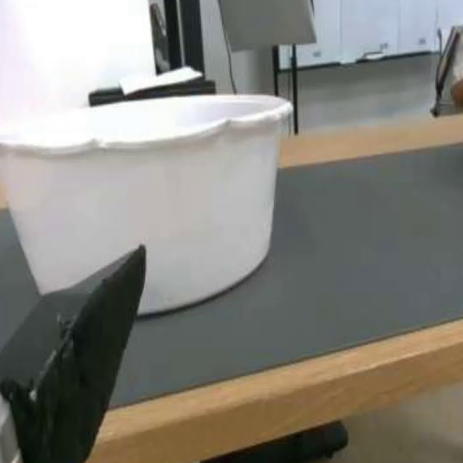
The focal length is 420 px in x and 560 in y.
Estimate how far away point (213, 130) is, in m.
0.26
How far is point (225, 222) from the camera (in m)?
0.30
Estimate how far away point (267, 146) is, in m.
0.31
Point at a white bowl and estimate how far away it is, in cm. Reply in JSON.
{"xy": [171, 175], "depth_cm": 26.5}
